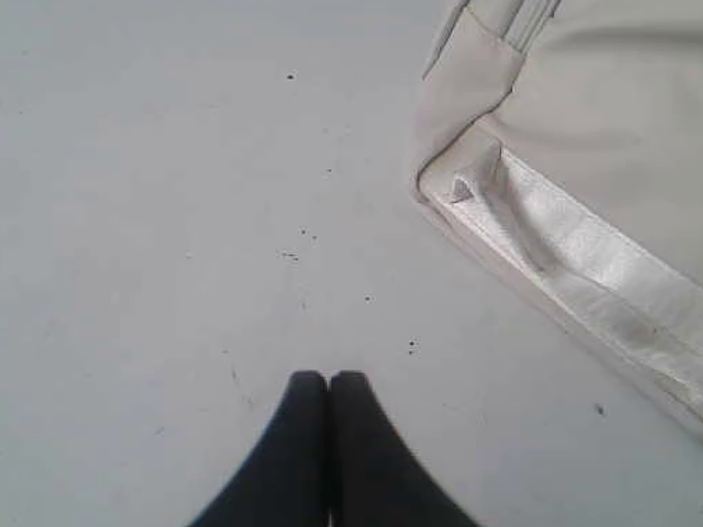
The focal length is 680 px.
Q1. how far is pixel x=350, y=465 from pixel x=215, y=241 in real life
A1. Somewhere around 259 millimetres.

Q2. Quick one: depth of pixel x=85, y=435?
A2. Estimated at 261 millimetres.

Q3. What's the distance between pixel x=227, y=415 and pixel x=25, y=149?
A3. That's roughly 236 millimetres.

